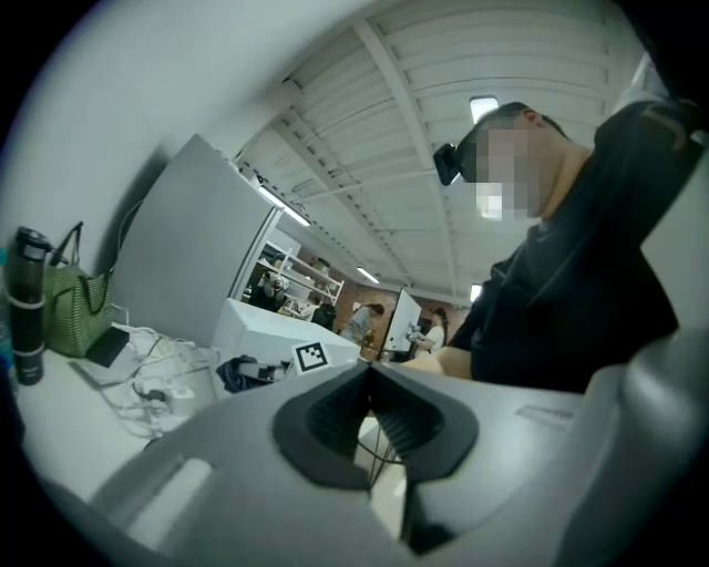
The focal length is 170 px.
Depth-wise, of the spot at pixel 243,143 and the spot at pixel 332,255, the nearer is the spot at pixel 243,143.
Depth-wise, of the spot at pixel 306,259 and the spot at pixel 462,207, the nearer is the spot at pixel 462,207.
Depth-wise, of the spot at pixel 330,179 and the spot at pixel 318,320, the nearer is the spot at pixel 330,179.
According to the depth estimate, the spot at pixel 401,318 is 2.22 metres from the camera.
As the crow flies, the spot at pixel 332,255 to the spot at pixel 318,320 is 2.10 metres.
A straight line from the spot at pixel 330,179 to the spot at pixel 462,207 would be 1.85 metres long.
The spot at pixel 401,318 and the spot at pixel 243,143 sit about 2.51 metres from each other.
